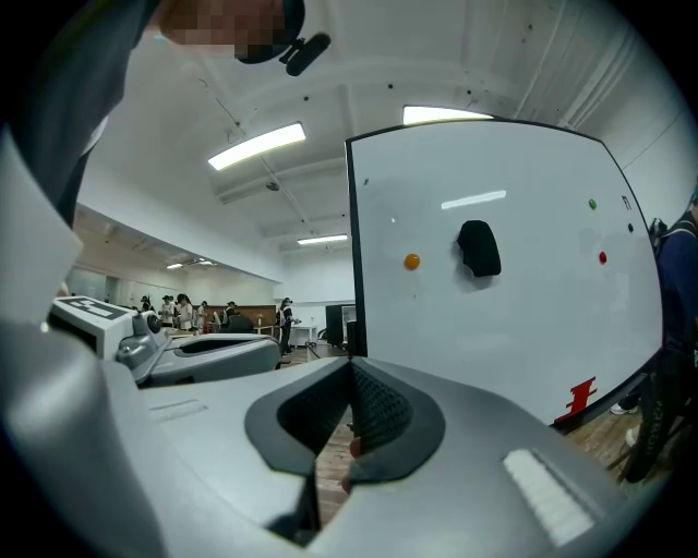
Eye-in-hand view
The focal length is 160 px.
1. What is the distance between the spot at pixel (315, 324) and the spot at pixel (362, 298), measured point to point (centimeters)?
Close to 439.4 centimeters.
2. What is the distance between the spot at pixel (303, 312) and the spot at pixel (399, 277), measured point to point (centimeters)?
Close to 463.6 centimeters.
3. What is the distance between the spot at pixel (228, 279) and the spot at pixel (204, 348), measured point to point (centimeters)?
Close to 598.1 centimeters.
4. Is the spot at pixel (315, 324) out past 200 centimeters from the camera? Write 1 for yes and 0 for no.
1
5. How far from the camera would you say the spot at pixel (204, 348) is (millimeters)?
Depth: 121 millimeters.
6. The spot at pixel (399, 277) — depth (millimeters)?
335 millimeters, roughly.
